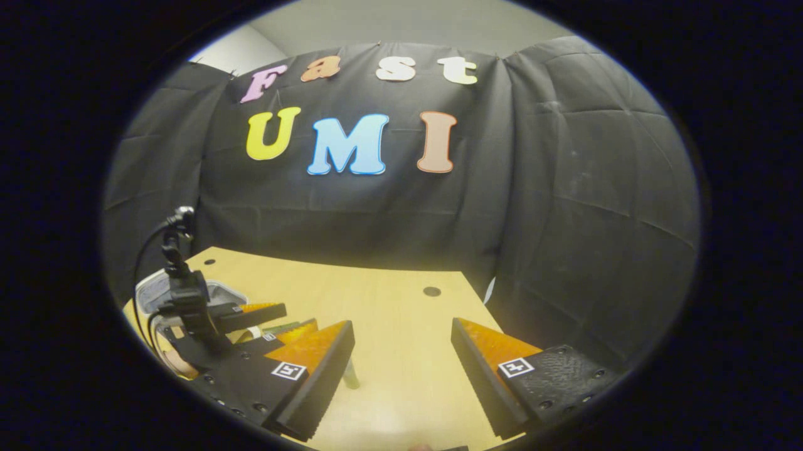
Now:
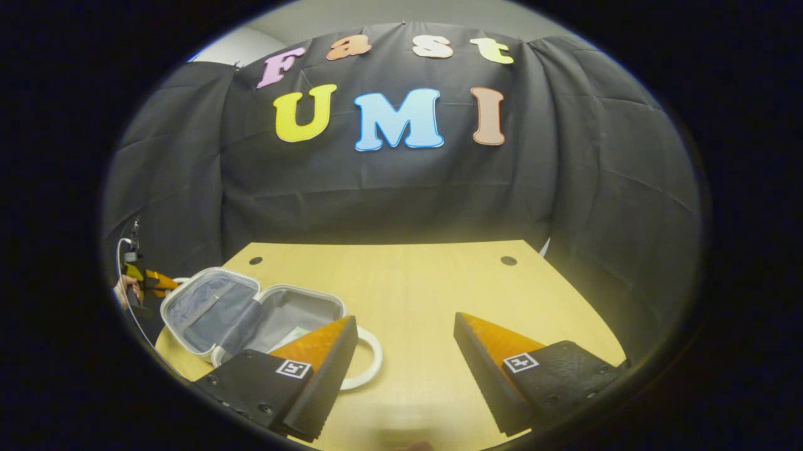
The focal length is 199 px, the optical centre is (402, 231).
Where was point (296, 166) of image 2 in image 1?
[258, 183]
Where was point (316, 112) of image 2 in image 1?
[280, 133]
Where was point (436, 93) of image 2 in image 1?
[386, 118]
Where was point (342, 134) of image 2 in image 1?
[299, 156]
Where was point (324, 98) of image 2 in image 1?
[288, 120]
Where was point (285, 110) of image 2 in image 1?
[256, 128]
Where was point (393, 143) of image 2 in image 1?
[339, 168]
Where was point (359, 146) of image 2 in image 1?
[310, 170]
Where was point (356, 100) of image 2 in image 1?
[315, 124]
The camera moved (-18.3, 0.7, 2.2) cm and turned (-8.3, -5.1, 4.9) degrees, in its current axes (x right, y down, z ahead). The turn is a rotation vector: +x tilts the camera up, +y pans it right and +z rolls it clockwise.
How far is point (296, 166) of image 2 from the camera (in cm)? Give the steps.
Same point in image 1: (258, 183)
Lens distortion: too large to triangulate
Estimated depth ≈ 73.0 cm
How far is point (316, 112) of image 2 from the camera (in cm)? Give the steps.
Same point in image 1: (280, 133)
Lens distortion: too large to triangulate
Estimated depth ≈ 63.3 cm
